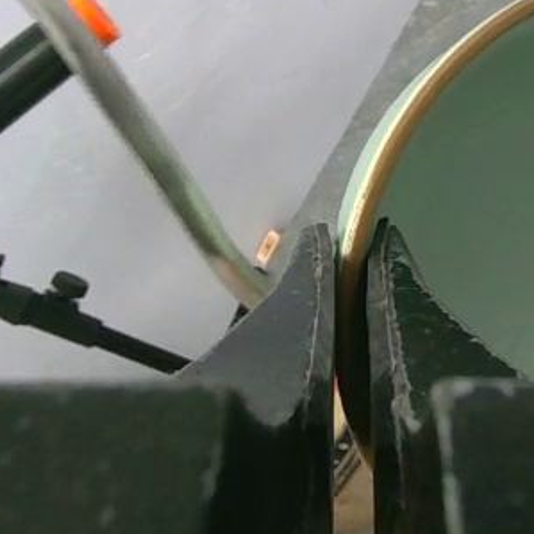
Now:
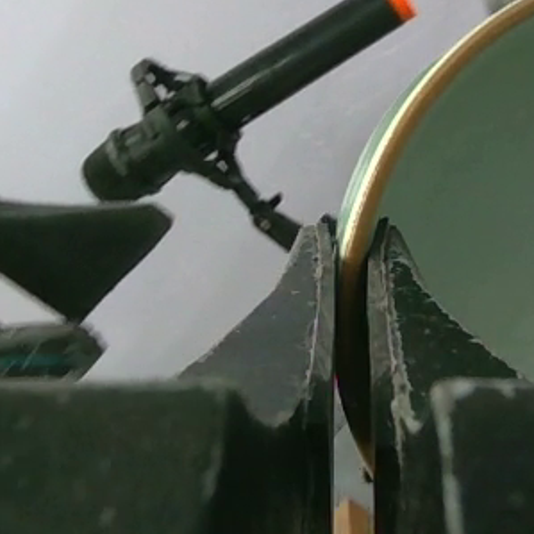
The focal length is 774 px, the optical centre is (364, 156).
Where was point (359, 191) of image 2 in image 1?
moved
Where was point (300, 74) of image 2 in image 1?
out of view
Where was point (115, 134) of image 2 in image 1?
out of view
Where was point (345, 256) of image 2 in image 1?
on the gripper
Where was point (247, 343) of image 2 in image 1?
on the gripper
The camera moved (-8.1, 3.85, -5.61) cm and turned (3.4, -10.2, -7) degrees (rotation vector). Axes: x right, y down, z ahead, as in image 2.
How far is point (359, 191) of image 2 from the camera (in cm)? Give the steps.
Same point in image 1: it moved, so can't triangulate
Estimated depth ≈ 12.7 cm
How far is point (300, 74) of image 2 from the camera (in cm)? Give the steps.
Same point in image 1: out of view, so can't triangulate
Estimated depth ≈ 48.8 cm
